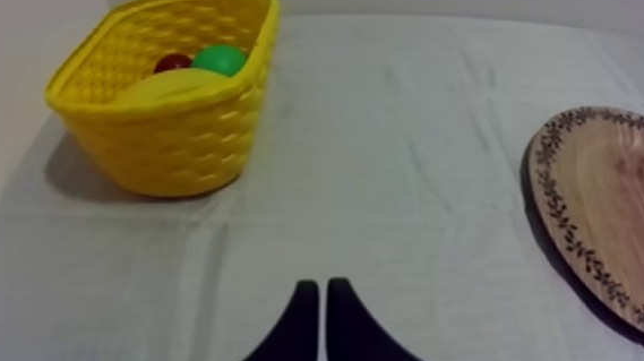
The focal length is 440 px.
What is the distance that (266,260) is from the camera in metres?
0.314

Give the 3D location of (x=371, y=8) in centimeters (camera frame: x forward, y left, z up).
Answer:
(60.3, -7.4, 25.1)

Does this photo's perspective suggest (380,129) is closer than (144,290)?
No

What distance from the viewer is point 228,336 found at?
26.9cm

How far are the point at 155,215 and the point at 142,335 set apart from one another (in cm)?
11.1

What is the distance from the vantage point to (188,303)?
288 mm

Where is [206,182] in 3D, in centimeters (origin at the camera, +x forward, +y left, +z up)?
(34.1, 9.2, -0.2)

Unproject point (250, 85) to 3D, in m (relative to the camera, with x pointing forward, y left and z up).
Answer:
(0.302, 0.050, 0.067)

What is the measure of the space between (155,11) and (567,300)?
0.473 metres

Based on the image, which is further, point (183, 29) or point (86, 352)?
point (183, 29)

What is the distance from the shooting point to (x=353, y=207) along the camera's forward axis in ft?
1.148

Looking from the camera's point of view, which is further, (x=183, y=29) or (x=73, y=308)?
(x=183, y=29)

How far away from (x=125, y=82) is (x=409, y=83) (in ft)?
0.998

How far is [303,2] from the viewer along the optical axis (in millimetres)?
604

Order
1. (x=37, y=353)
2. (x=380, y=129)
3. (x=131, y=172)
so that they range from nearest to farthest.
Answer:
1. (x=37, y=353)
2. (x=131, y=172)
3. (x=380, y=129)

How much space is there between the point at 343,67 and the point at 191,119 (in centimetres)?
25.9

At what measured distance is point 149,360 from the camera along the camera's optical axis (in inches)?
10.04

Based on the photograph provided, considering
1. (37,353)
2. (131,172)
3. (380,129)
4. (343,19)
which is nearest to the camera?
(37,353)

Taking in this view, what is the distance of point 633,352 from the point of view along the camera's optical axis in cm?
23.4

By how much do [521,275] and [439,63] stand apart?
28.9 cm

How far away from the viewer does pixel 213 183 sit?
345mm

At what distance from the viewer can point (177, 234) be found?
1.091 feet

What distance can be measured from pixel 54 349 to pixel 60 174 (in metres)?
0.201
